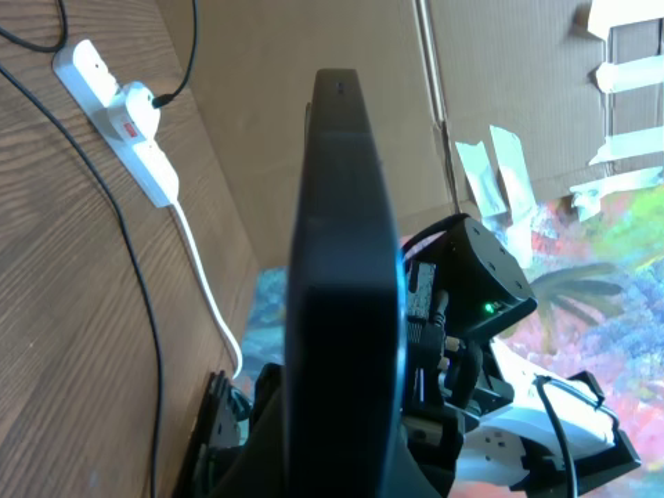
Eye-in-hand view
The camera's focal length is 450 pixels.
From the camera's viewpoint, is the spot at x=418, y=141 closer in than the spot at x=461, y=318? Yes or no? no
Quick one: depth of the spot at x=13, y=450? The camera is 28.1 cm from the spot at x=13, y=450.
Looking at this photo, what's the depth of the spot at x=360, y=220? About 6.1 cm from the camera.
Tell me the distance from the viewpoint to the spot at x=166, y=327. Roughly 51.8 cm from the viewpoint.
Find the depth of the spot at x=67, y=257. 37.7 cm or so.
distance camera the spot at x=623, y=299 I'd estimate 109.1 cm.
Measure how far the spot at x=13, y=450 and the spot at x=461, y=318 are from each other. Roughly 29.7 cm.
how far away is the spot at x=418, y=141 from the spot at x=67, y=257 Close to 68.5 cm.
